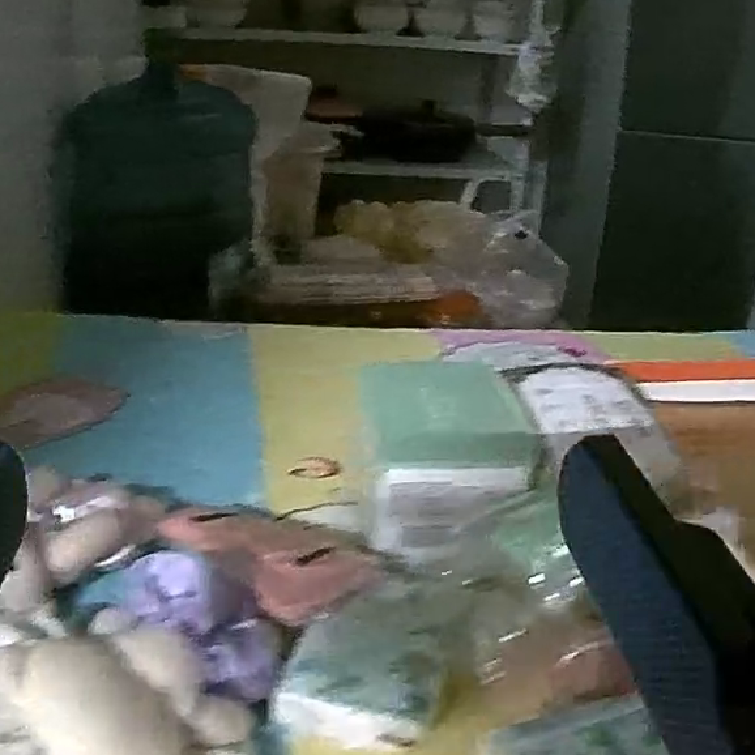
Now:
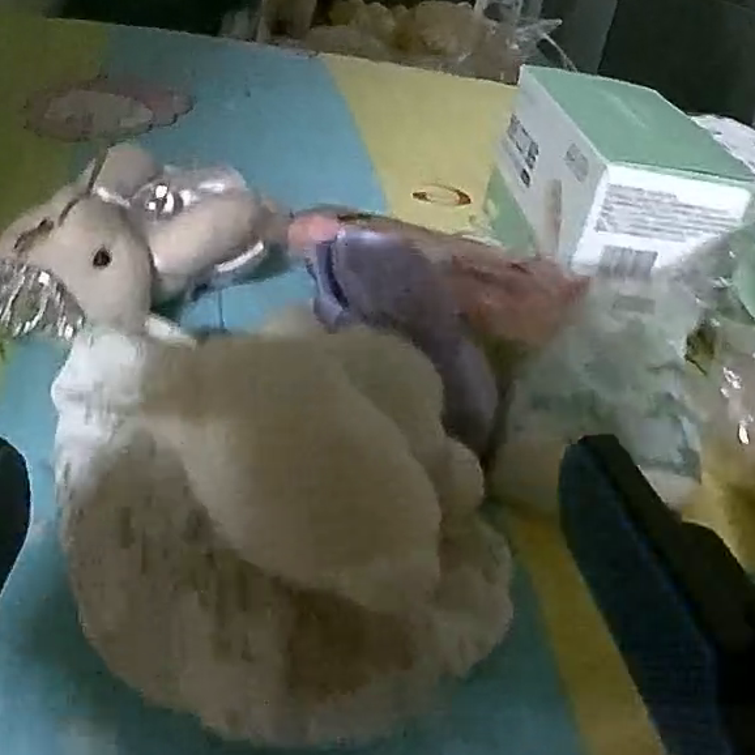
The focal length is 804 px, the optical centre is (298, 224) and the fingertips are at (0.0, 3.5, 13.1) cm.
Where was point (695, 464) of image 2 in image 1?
[422, 707]
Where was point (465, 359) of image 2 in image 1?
[247, 636]
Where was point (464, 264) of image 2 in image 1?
[264, 561]
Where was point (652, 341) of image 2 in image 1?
[427, 604]
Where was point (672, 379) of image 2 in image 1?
[426, 639]
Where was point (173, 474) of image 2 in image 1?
[22, 716]
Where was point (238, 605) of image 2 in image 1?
out of view
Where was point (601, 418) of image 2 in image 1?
[349, 675]
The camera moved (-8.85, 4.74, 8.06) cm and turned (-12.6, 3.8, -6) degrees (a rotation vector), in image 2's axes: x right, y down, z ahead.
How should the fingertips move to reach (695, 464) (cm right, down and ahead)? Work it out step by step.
In image 1: (422, 707)
Lens distortion: too large to triangulate
Depth ~ 17.7 cm
Right of the camera ~ 9.9 cm
Down from the camera ~ 6.0 cm
Offset = (right, down, depth) - fingertips = (9.9, 6.0, 17.7) - (0.0, 3.5, 13.1) = (9.9, 2.5, 4.6) cm
Would closing now pinch that exact spot? no
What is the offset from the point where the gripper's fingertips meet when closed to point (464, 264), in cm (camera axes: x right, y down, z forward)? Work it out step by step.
In image 1: (264, 561)
Lens distortion: noticeable, but triangulation still works here
With the camera's turn undone = (264, 561) rotated by (12.6, -3.8, 6) degrees = (190, 362)
Shift in x = 190 - 464 = -274 px
Pixels from centre = 190 - 298 = -108 px
Depth = (focal length * move right - pixels from centre * move ahead) / shift = (804 * (-8.85) - (-108) * 8.06) / (-274) = (-7115.4 - (-870.48)) / (-274) = -6244.92 / (-274) = 22.8 cm
Right of the camera = (x - centre x) * depth / focal length = (464 - 298) * 22.8 / 804 = 4.7 cm
Down from the camera = (y - centre y) * depth / focal length = (264 - 224) * 22.8 / 804 = 1.1 cm
Offset = (right, down, depth) - fingertips = (4.7, 1.1, 22.8) - (0.0, 3.5, 13.1) = (4.7, -2.4, 9.7) cm
Would closing now pinch that exact spot? no
